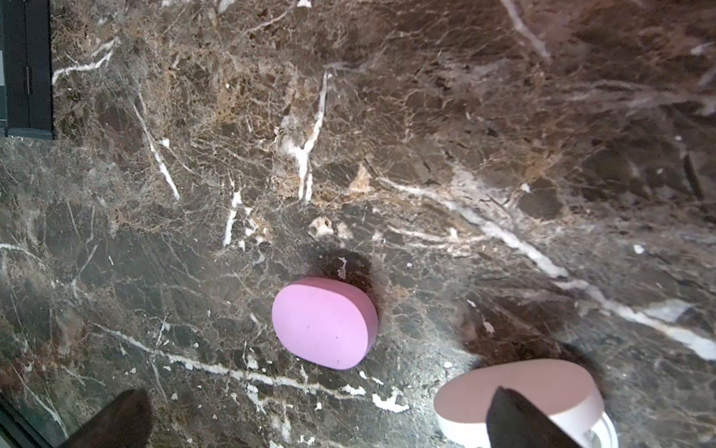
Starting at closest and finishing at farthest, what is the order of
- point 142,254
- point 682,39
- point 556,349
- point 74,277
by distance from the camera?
point 682,39, point 556,349, point 142,254, point 74,277

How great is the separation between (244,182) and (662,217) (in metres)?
0.209

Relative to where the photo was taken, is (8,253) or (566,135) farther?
(8,253)

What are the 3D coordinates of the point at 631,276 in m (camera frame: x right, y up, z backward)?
(0.111, -0.020, -0.157)

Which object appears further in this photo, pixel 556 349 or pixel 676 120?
pixel 556 349

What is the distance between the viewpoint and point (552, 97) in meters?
0.158

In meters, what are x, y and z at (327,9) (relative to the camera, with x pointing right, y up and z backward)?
(-0.018, 0.112, -0.188)

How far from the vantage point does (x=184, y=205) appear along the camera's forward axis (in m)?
0.247

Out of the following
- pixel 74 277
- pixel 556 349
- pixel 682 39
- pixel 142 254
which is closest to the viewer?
pixel 682 39

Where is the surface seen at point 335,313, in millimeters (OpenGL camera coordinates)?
(-13, -44, -181)

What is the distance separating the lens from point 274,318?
196 mm

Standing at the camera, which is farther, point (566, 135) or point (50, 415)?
point (50, 415)

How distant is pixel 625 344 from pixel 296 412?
0.182 metres

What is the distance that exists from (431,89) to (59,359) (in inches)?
17.80

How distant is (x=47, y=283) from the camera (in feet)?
1.108

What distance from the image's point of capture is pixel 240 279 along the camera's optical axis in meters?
0.234

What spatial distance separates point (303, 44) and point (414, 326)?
0.533ft

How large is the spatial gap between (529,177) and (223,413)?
25.4 cm

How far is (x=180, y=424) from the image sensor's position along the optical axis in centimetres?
27.7

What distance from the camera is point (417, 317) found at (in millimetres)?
192

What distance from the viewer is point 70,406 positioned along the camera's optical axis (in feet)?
1.133

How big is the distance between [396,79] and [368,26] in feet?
0.104

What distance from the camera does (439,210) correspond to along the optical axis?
18.1cm
